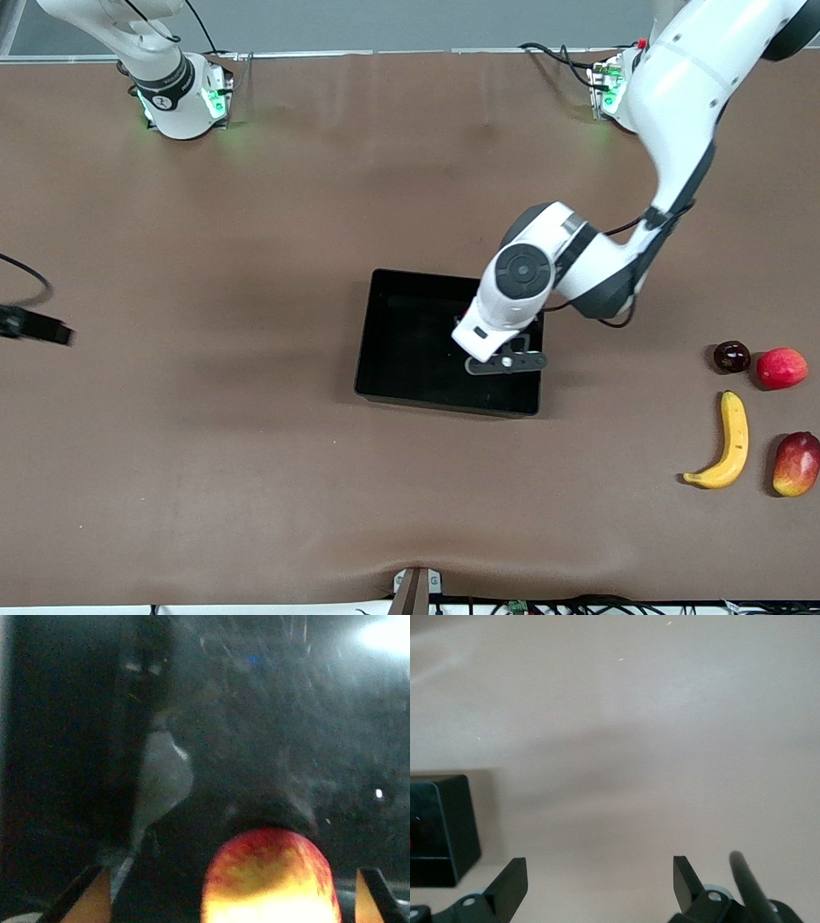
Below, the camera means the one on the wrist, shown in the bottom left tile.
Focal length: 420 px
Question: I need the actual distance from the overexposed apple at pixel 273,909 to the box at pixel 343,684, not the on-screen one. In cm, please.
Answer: 11.6 centimeters

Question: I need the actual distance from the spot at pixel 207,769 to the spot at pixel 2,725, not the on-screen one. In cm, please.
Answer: 11.4 centimeters

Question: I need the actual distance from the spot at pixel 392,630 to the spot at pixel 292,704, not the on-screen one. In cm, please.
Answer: 6.3 centimeters

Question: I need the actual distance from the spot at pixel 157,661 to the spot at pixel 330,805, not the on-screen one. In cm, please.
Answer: 12.3 centimeters

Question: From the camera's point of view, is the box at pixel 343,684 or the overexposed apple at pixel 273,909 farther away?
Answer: The box is more distant.

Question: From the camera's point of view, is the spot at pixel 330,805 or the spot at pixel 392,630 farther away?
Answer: The spot at pixel 330,805.

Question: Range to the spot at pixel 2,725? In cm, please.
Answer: Around 14.4 centimeters.

